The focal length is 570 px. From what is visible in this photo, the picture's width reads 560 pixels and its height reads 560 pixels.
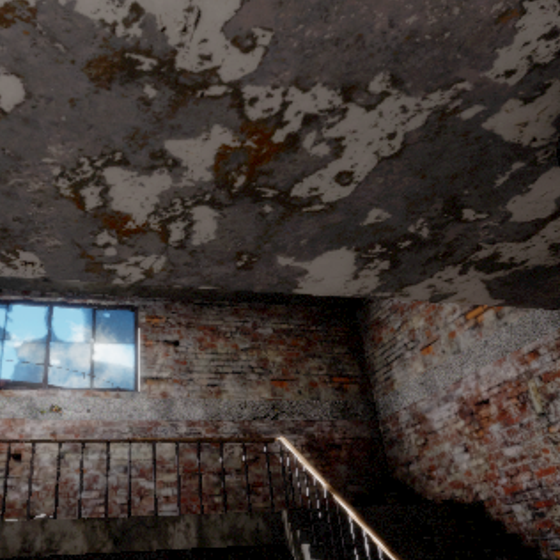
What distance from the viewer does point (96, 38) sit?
229 cm

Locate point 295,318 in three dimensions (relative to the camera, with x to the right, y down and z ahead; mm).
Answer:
(189, 619, 9419)

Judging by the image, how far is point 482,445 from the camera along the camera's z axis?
7.04m

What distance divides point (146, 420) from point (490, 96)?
20.5 feet

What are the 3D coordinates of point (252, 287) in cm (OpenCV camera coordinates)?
(-24, 6, 453)

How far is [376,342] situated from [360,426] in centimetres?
131

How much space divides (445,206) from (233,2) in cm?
211

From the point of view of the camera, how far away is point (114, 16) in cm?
221

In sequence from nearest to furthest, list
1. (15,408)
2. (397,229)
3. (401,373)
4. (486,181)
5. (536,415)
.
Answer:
(486,181), (397,229), (536,415), (15,408), (401,373)

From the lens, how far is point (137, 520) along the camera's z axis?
5.66 m

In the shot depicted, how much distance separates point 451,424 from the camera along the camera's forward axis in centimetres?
757

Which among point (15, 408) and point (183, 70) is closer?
point (183, 70)

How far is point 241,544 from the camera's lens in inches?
234

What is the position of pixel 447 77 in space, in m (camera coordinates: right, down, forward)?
(0.77, -0.97, 2.82)

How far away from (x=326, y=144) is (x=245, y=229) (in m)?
0.90

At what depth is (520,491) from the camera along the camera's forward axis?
21.3 feet

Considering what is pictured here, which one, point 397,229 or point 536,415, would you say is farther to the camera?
point 536,415

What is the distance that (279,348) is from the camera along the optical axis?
356 inches

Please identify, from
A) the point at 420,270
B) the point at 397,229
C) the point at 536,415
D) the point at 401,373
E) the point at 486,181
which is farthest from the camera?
the point at 401,373

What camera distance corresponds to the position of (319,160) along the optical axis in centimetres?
323

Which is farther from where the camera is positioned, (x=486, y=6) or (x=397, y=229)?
(x=397, y=229)

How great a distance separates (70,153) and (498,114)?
2246mm

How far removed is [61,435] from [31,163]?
17.5 ft
